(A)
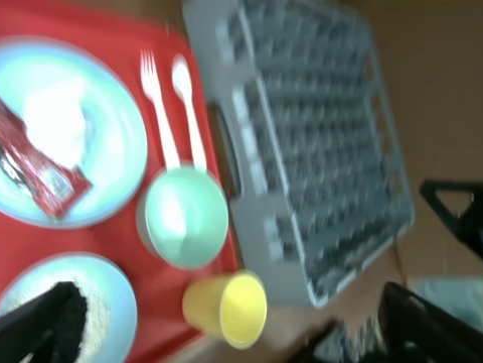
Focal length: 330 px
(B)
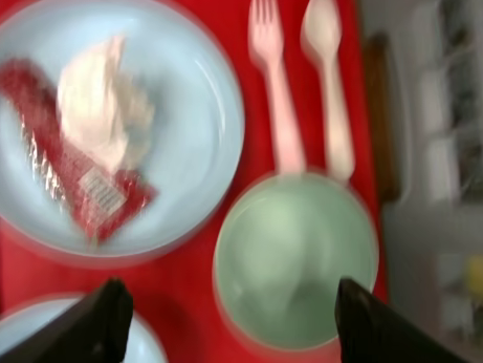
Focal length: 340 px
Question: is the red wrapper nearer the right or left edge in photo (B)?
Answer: Left

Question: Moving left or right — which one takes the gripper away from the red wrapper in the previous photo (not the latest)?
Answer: Right

